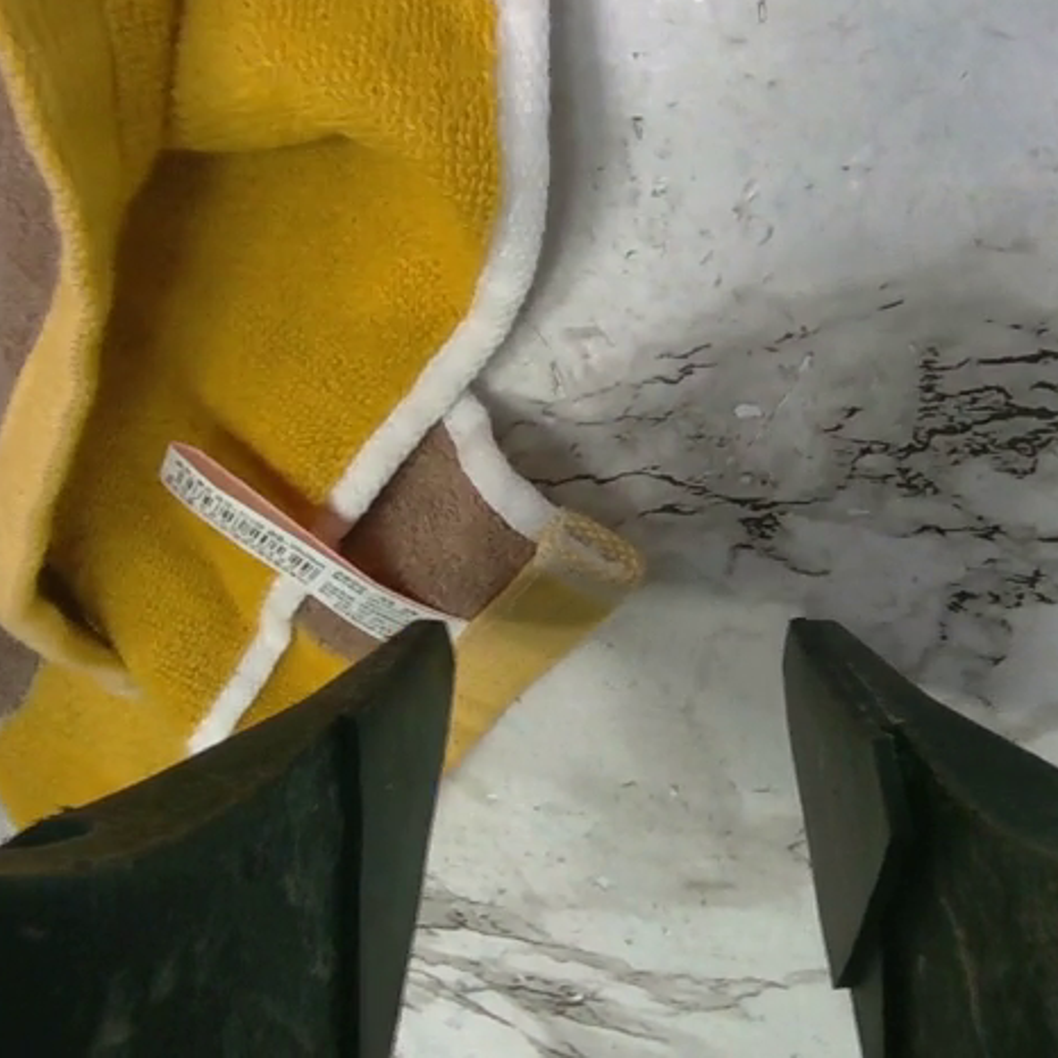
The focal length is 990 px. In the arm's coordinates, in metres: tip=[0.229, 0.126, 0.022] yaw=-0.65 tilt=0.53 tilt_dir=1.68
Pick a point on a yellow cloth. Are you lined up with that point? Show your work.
Yellow cloth: pixel (255, 105)
Where the gripper would land: (651, 602)
Offset right in the image ≈ -0.039 m
Offset up in the image ≈ 0.076 m
Image right, in the arm's axes = (cos(yaw), sin(yaw)) = (cos(-0.65), sin(-0.65)) = (0.796, -0.605)
Image up, in the arm's axes = (-sin(yaw), cos(yaw)) = (0.605, 0.796)
Move = offset right × image right + offset up × image up = -0.039 × (0.796, -0.605) + 0.076 × (0.605, 0.796) = (0.015, 0.084) m
New position = tip + move = (0.229, 0.126) + (0.015, 0.084) = (0.244, 0.210) m
Length of the move = √(0.015² + 0.084²) = 0.085 m
Lined up (within 0.02 m)? 0.085 ≥ 0.02, so no
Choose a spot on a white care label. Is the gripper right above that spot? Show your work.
White care label: pixel (203, 484)
Where the gripper would land: (651, 602)
Offset right in the image ≈ -0.066 m
Offset up in the image ≈ 0.020 m
Image right, in the arm's axes = (cos(yaw), sin(yaw)) = (cos(-0.65), sin(-0.65)) = (0.796, -0.605)
Image up, in the arm's axes = (-sin(yaw), cos(yaw)) = (0.605, 0.796)
Move = offset right × image right + offset up × image up = -0.066 × (0.796, -0.605) + 0.020 × (0.605, 0.796) = (-0.040, 0.056) m
New position = tip + move = (0.229, 0.126) + (-0.040, 0.056) = (0.189, 0.182) m
Length of the move = √((-0.040)² + 0.056²) = 0.069 m
Lined up (within 0.02 m)? 0.069 ≥ 0.02, so no
